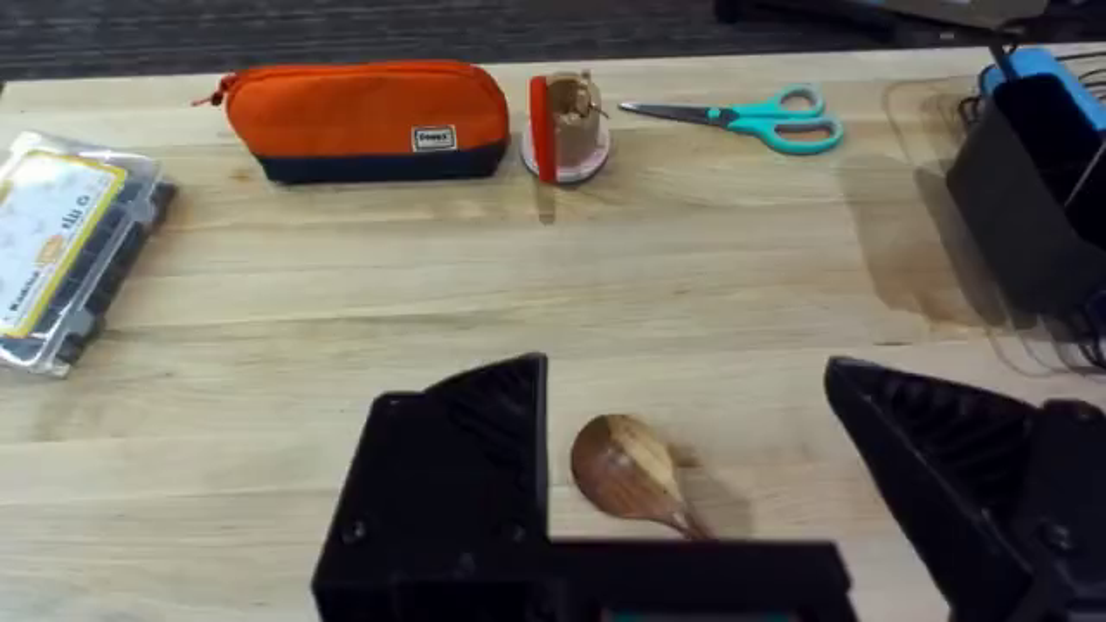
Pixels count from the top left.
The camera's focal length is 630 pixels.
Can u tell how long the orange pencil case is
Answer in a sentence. In real life, the orange pencil case is about 232 mm long.
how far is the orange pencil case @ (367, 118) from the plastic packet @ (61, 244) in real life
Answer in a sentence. The direct distance between the plastic packet and the orange pencil case works out to 262 mm.
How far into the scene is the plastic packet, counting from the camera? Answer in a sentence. From where the picture was taken, the plastic packet is about 502 mm away.
